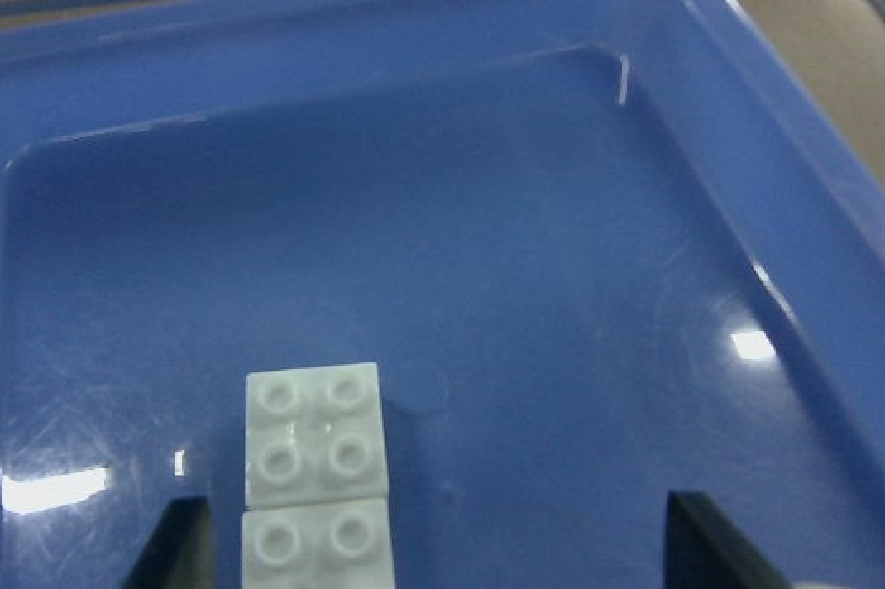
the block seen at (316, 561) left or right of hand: left
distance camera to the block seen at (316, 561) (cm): 16
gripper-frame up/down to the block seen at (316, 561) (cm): 1 down
